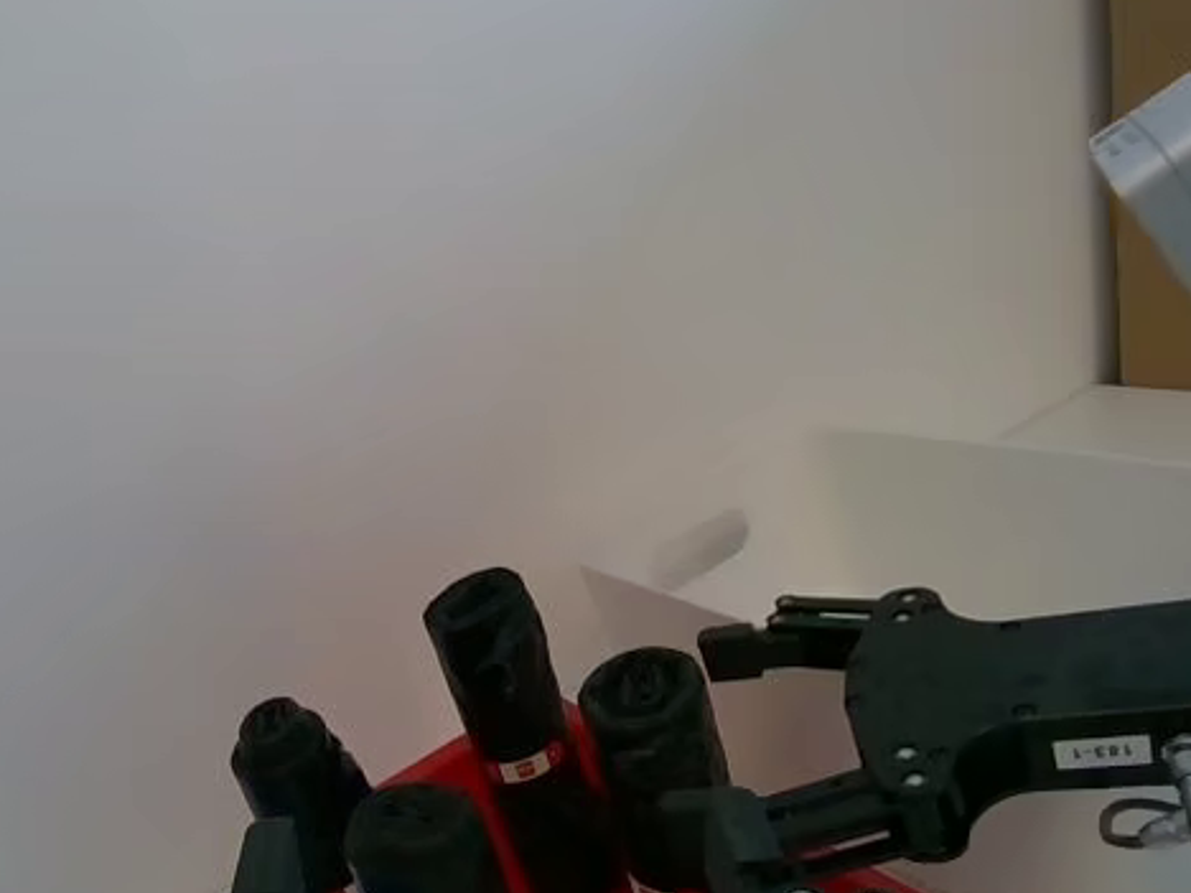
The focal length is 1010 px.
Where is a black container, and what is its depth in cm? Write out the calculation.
Position in the image: (484, 622)
Endpoints: (481, 759), (567, 727)
Apparent span = √((567 - 481)² + (759 - 727)²) = 92 px
True span ≈ 3.8 cm
Depth = focal length · true span / apparent span = 1010 · 3.8 / 92 = 41.7 cm
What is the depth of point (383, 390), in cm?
53.4
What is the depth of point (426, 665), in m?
0.578
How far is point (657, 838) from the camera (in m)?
0.311
